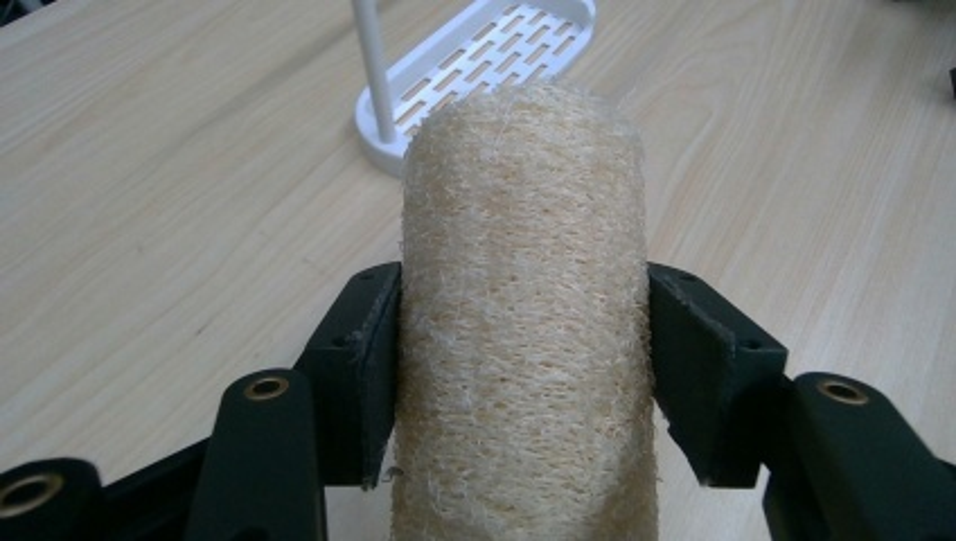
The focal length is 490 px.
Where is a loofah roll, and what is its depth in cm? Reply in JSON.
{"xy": [526, 429], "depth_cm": 7.3}
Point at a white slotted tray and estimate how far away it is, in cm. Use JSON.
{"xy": [508, 41], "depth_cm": 28.4}
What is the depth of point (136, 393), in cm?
17.9
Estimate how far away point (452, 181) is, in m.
0.09
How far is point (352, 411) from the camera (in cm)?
7.0
